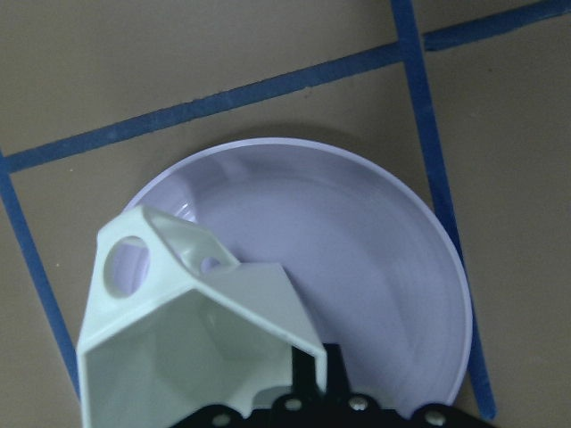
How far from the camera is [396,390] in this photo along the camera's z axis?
0.23 m

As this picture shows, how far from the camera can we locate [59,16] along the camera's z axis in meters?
0.22

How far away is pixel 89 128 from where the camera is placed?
0.23 m

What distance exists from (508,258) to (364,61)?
0.13m

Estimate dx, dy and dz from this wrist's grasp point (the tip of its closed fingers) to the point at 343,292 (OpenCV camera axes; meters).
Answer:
(0.019, -0.014, 0.071)

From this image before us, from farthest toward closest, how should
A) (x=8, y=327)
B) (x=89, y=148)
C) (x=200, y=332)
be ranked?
(x=8, y=327), (x=89, y=148), (x=200, y=332)

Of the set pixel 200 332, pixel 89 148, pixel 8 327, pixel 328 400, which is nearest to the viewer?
pixel 328 400

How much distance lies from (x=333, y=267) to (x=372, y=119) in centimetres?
8.2

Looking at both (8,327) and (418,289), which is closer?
(418,289)

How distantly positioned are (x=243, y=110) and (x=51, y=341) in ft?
0.61

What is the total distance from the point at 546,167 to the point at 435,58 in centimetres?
8.1

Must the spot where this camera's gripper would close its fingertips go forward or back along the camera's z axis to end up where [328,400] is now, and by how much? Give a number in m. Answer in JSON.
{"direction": "back", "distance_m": 0.044}

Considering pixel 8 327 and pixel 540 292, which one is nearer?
pixel 540 292

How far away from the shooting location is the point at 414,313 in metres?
0.23

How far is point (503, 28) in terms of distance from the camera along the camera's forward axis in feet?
0.67

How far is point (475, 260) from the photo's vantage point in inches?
8.91

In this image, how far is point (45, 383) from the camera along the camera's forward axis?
26.3cm

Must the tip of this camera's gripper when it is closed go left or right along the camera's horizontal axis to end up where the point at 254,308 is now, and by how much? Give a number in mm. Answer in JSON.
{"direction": "left", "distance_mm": 23}

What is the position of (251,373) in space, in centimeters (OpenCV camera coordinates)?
(-2.0, 8.2, 21.2)

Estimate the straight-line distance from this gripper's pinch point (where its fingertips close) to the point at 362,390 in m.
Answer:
0.09

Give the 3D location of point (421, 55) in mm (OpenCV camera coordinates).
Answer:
(67, -80, 209)

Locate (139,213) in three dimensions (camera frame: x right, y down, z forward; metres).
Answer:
(-0.057, 0.000, 0.158)

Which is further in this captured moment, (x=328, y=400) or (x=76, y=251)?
(x=76, y=251)

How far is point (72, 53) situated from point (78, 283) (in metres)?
0.13

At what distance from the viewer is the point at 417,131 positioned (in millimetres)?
216

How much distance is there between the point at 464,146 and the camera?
0.21 meters

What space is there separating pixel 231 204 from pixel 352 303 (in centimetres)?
8.8
